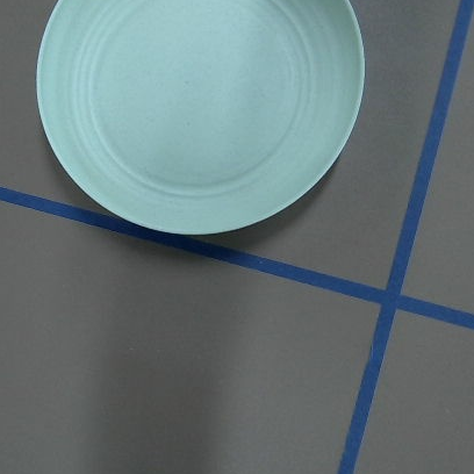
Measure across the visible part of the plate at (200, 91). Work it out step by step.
True size ≈ 22.6 cm
Edges: (38, 101), (359, 101)
Apparent size = 359 - 38 = 321 px
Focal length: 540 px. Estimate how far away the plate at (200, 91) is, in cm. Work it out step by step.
Depth = focal length × true size / apparent size = 540 × 22.6 / 321 = 38.0 cm
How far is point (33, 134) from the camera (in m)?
0.42
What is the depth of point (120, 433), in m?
0.40
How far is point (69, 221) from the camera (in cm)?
41.2
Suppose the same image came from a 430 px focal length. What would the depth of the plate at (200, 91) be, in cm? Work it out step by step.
Depth = focal length × true size / apparent size = 430 × 22.6 / 321 = 30.3 cm
